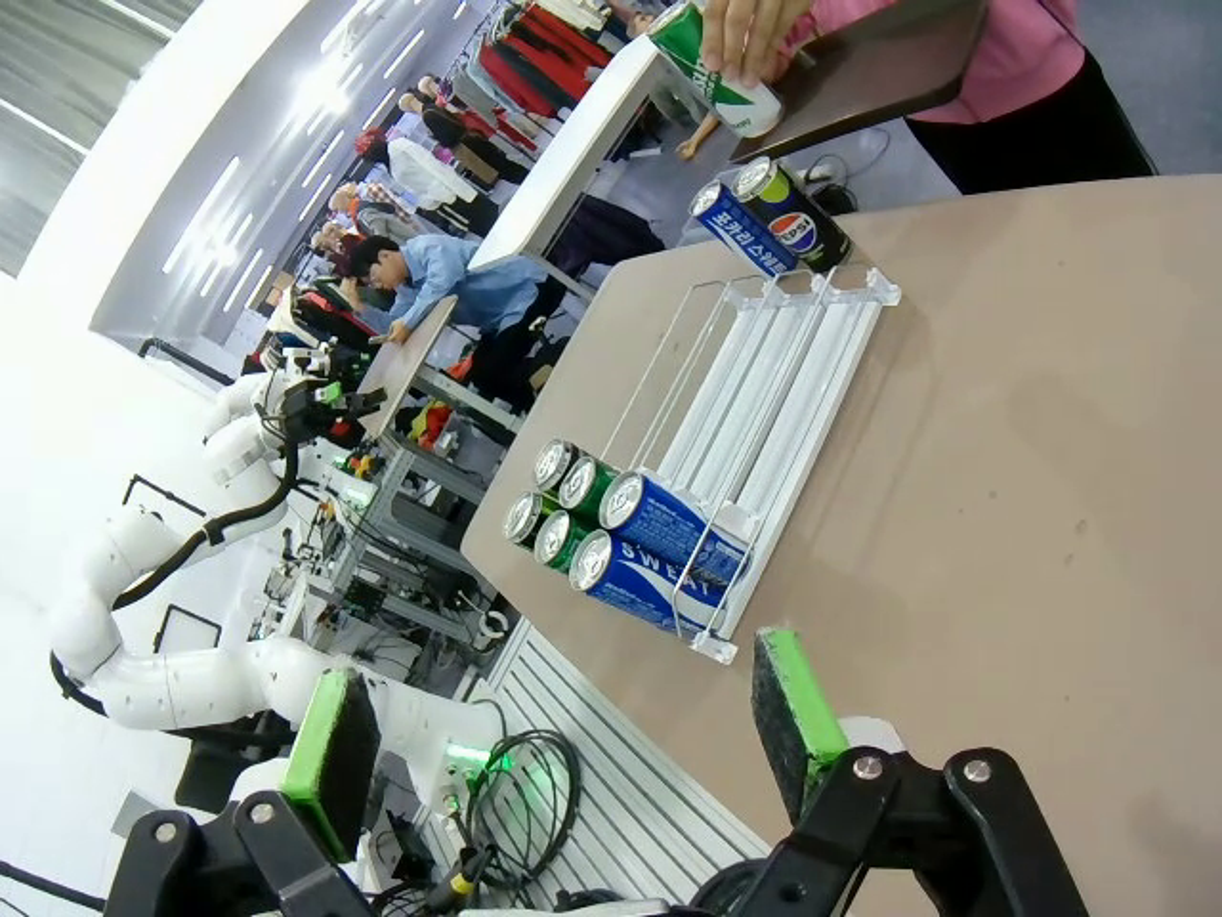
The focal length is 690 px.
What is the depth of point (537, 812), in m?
0.898
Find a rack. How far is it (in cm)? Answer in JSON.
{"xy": [753, 392], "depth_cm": 71.4}
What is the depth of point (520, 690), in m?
1.086
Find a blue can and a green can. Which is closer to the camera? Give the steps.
Blue can: at (638, 507), depth ≈ 53.1 cm
Green can: at (583, 488), depth ≈ 61.3 cm
Compare the depths: 53.1 < 61.3
Closer: blue can
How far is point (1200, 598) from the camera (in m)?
0.286
